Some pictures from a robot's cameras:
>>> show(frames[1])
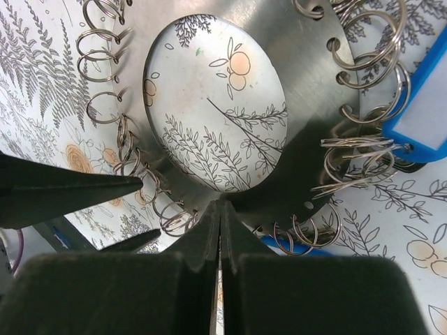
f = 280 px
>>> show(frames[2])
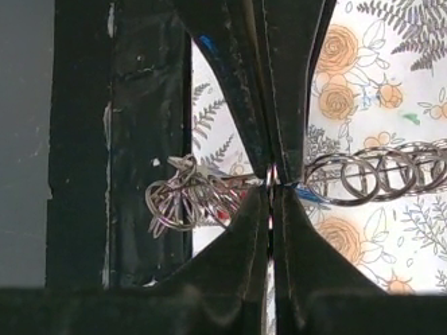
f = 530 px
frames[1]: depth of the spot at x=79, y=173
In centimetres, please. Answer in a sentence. The distance between the lens and the spot at x=79, y=173 is 14 centimeters.
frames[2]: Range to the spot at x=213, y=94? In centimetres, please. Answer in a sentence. The camera sees the spot at x=213, y=94 at a depth of 42 centimeters.
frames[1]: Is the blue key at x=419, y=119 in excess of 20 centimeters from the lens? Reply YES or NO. NO
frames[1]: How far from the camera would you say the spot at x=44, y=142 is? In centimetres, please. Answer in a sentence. The camera is separated from the spot at x=44, y=142 by 27 centimeters.
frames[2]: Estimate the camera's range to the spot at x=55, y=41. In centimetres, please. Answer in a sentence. Relative to the camera, the spot at x=55, y=41 sits at a depth of 47 centimeters.
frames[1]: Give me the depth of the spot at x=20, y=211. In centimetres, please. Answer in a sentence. The distance from the camera to the spot at x=20, y=211 is 13 centimeters.
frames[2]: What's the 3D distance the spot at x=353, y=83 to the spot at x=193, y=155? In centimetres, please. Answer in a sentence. Taking depth into account, the spot at x=353, y=83 and the spot at x=193, y=155 are 14 centimeters apart.
